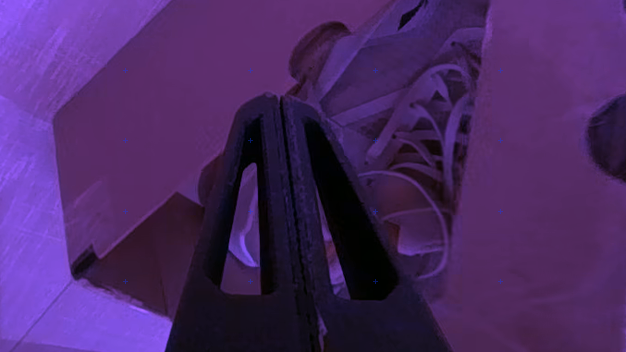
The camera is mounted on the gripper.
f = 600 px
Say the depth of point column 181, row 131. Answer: Approx. 266 mm
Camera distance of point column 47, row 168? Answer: Approx. 382 mm
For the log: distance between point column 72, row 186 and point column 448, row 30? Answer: Approx. 205 mm
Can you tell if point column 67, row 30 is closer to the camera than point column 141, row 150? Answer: No
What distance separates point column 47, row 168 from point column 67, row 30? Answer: Approx. 103 mm
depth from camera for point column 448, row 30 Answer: Approx. 292 mm
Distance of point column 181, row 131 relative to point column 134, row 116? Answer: Approx. 49 mm
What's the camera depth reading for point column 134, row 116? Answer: Approx. 301 mm
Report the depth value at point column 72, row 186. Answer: Approx. 306 mm
